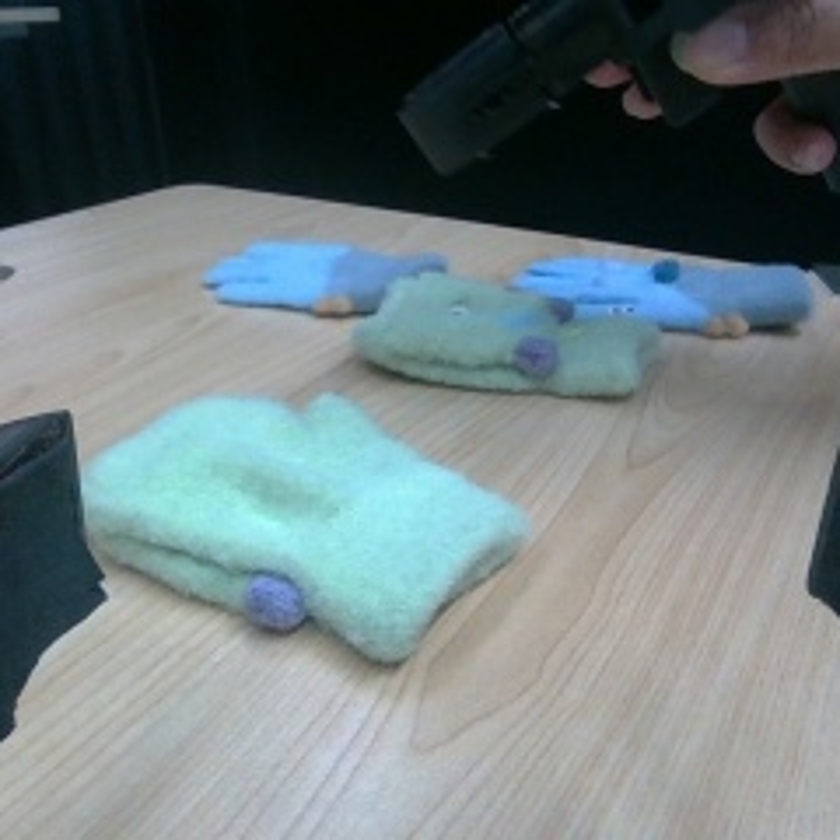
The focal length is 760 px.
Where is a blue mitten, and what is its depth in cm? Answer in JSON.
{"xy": [694, 299], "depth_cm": 35.0}
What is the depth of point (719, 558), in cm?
20.7
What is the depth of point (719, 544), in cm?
21.2
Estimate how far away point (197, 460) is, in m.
0.21
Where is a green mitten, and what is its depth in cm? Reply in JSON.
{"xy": [260, 502], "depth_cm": 20.6}
